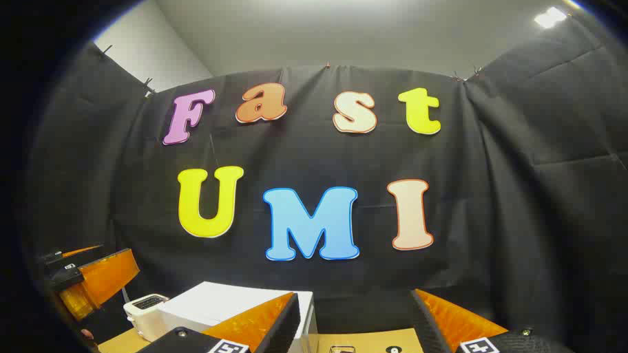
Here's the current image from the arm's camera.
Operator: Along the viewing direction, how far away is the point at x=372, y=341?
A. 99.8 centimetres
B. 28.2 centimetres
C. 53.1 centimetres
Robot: C
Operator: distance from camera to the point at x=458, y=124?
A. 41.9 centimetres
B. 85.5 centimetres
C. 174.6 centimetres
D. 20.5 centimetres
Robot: B
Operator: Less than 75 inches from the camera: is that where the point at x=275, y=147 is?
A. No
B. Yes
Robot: B
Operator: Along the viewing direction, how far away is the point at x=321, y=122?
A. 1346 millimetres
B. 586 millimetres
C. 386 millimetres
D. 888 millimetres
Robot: D
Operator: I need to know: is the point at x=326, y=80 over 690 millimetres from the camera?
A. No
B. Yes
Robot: B
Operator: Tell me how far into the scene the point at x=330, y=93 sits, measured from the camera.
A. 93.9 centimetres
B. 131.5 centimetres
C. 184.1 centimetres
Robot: A
